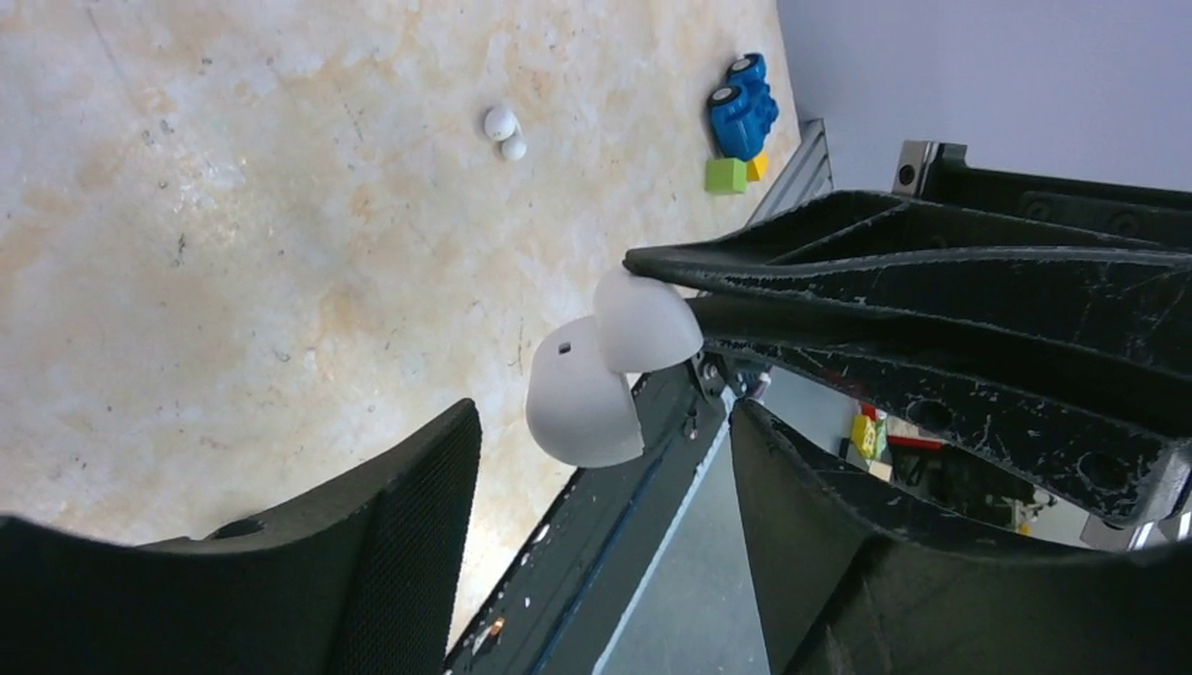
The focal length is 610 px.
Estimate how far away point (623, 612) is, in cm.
43.3
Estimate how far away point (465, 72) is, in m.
0.301
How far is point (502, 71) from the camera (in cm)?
32.0
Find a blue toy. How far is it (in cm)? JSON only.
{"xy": [742, 108], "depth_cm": 49.0}
